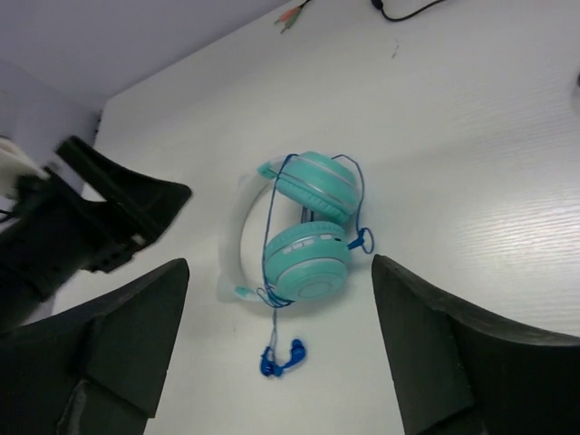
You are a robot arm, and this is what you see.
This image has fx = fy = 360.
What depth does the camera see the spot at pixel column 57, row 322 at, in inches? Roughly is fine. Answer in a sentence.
From the viewpoint of this photo, the spot at pixel column 57, row 322 is 3 in away.
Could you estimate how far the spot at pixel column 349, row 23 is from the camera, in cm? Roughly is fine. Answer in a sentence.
From the viewpoint of this photo, the spot at pixel column 349, row 23 is 49 cm away.
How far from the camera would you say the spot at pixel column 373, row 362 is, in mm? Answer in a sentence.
The spot at pixel column 373, row 362 lies at roughly 328 mm from the camera.
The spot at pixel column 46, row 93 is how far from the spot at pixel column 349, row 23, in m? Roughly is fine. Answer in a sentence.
The 3D distance between the spot at pixel column 349, row 23 and the spot at pixel column 46, row 93 comes to 0.68 m.
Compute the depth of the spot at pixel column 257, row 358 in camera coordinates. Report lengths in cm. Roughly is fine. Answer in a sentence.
Relative to the camera, the spot at pixel column 257, row 358 sits at a depth of 39 cm.
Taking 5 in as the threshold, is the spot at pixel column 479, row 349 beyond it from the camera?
No
